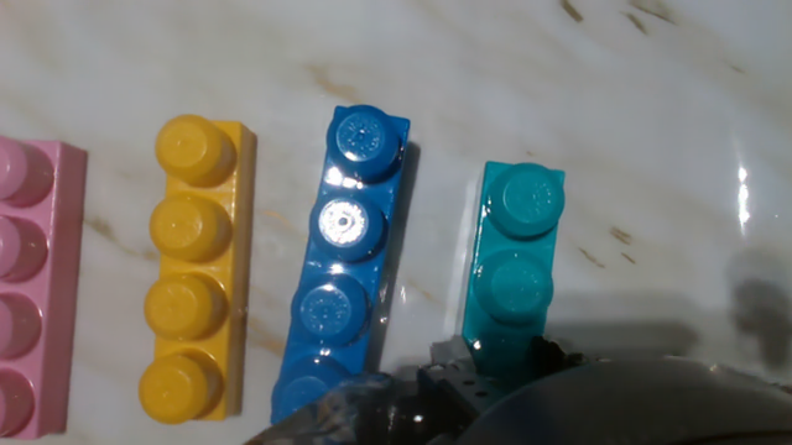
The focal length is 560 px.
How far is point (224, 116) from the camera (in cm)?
26.1
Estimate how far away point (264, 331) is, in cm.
25.3
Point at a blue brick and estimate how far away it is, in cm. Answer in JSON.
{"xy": [337, 296], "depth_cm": 19.8}
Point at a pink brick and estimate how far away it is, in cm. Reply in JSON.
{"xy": [42, 166], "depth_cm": 23.4}
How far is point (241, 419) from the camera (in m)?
0.250
